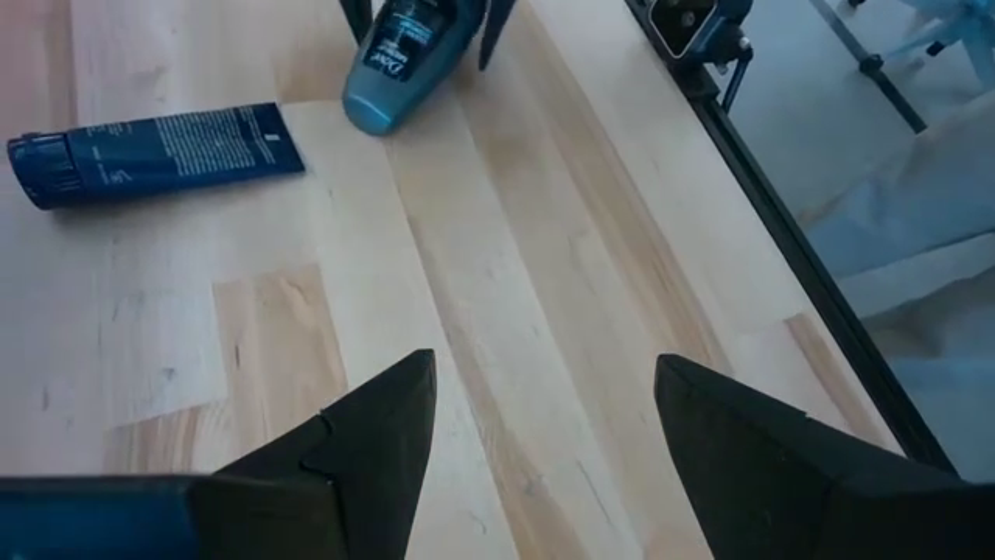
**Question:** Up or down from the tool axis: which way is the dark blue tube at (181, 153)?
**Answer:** up

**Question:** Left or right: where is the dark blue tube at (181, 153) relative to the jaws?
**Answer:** left

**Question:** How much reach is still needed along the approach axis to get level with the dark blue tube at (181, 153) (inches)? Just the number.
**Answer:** 4.8

